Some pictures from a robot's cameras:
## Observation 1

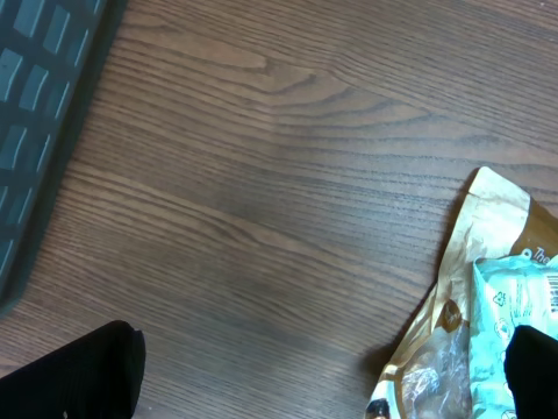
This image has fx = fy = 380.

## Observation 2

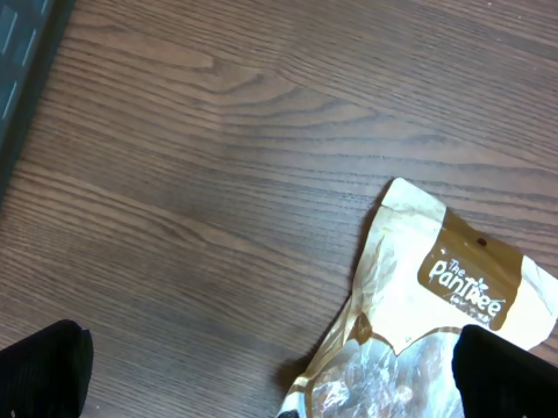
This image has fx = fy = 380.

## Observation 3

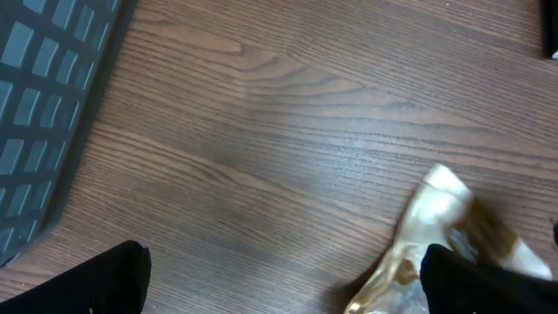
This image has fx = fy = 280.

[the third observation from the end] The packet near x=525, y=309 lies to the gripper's right.
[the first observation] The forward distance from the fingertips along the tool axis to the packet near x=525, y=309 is 11.6 centimeters.
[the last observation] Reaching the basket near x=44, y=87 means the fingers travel 16.7 centimeters left, 2.9 centimeters up and 12.9 centimeters forward.
